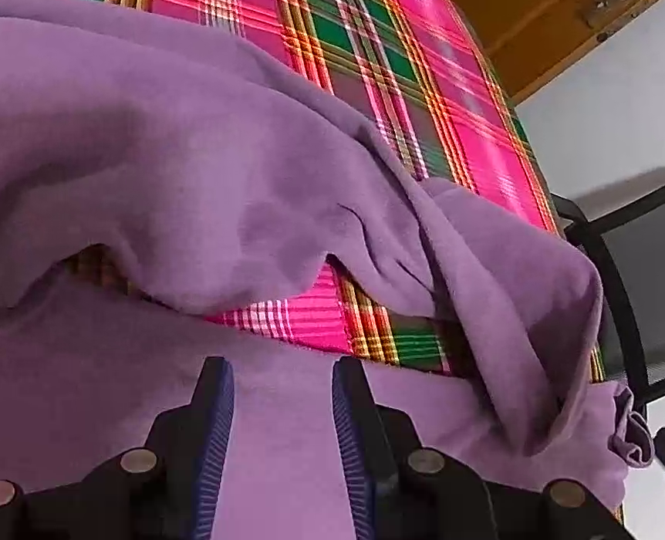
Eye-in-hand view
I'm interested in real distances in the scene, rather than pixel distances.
Q1. I want to know how far point (229,244) is from point (443,77). Answer in a sentence.
A1. It comes to 13.5 inches.

Q2. What is the depth value of point (192,260)? Answer in a sentence.
A2. The depth is 6.9 inches.

Q3. Point (21,363) is it farther from camera than point (229,244)? (yes/no)
A3. No.

Q4. Work out which of point (233,241) and point (443,77) is closer to the camera. Answer in a sentence.
A4. It looks like point (233,241) is nearer.

Q5. Say the depth of point (366,17). Tell me briefly.
A5. 15.4 inches, roughly.

